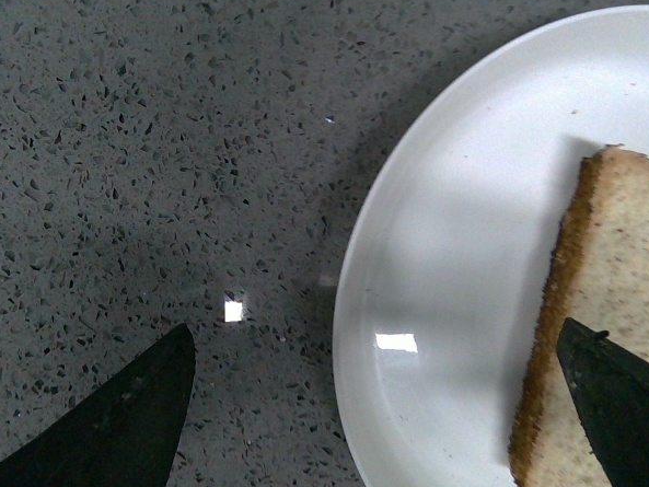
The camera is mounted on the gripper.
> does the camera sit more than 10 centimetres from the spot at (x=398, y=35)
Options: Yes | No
Yes
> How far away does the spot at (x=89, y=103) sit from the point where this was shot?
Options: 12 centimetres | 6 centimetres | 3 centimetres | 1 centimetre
12 centimetres
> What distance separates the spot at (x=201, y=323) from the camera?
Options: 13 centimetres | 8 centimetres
13 centimetres
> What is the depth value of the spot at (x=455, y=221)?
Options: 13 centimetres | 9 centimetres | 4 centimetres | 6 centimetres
13 centimetres
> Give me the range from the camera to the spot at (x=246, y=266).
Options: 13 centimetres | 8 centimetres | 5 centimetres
13 centimetres
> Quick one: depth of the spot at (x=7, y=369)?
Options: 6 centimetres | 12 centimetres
12 centimetres
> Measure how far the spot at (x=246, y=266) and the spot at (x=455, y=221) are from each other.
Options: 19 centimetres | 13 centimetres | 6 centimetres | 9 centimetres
6 centimetres
